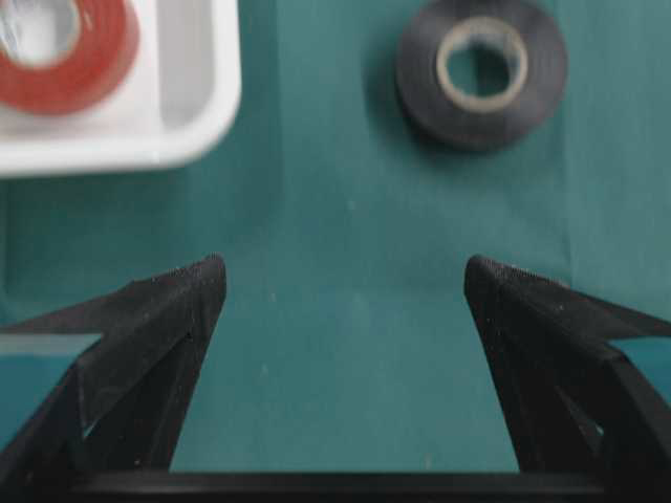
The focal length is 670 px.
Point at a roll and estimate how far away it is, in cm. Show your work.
Location: (511, 28)
Edge pixels: (396, 75), (566, 75)
Size in the image = 566 - 396 = 170 px
Physical size ≈ 6.9 cm
Distance = focal length · physical size / size in the image = 670 · 6.9 / 170 = 27.2 cm
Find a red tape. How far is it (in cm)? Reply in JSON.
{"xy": [64, 88], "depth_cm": 27.0}
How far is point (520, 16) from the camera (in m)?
0.273
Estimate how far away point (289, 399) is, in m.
0.283
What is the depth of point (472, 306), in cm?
16.1
